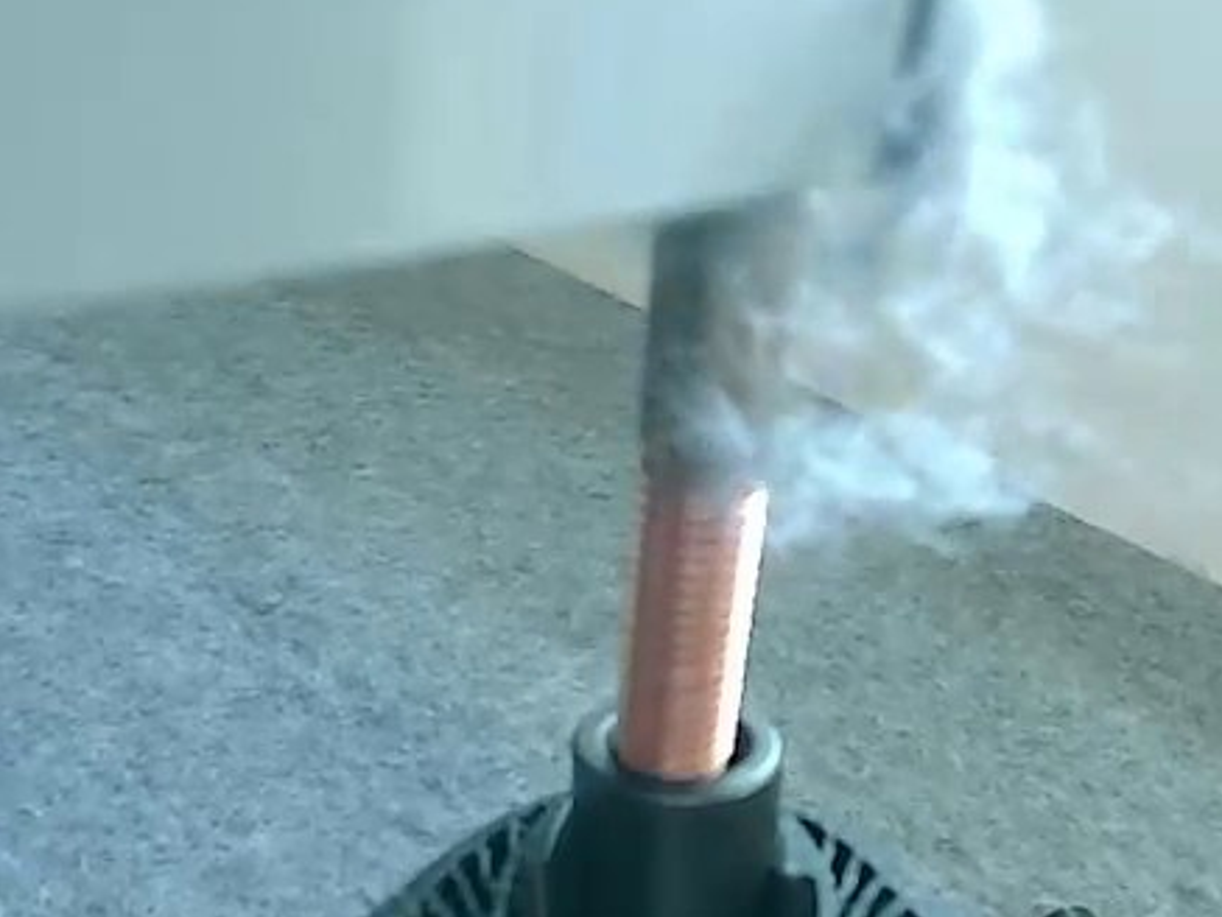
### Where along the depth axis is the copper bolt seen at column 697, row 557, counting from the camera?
10 cm

